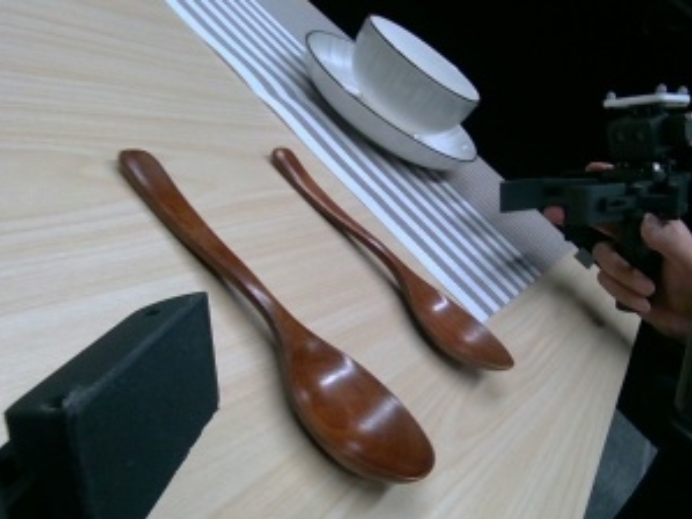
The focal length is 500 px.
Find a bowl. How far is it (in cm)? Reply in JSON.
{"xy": [415, 86], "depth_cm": 39.2}
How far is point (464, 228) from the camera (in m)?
0.405
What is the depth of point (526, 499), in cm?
21.8
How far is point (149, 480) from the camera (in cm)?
6.7
